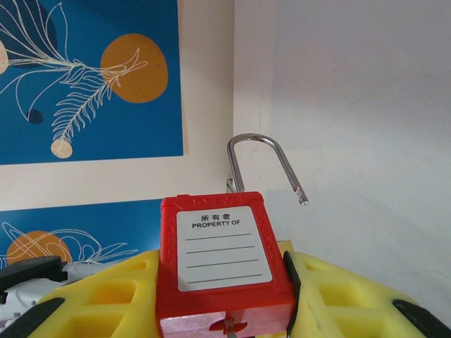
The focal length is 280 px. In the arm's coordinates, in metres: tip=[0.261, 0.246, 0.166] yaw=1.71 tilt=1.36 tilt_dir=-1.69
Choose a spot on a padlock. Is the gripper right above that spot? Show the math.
Padlock: pixel (224, 284)
Where the gripper would land: right of the image
Gap right in the image: about 0.017 m (measured in the arm's xy plane; from this camera angle, the point appears left of the landing spot)
Gap up in the image: about 0.007 m
Image right, in the arm's axes = (cos(yaw), sin(yaw)) = (cos(1.71), sin(1.71)) = (-0.139, 0.990)
Image up, in the arm's axes = (-sin(yaw), cos(yaw)) = (-0.990, -0.139)
Move = gap right * image right + gap up * image up = 0.017 * (-0.139, 0.990) + 0.007 * (-0.990, -0.139) = (-0.009, 0.016) m
Goal = tip + move = (0.261, 0.246) + (-0.009, 0.016) = (0.252, 0.262) m
Distance to move = sqrt((-0.009)^2 + 0.016^2) = 0.018 m
Lined up (within 0.02 m)? 0.018 < 0.02, so yes
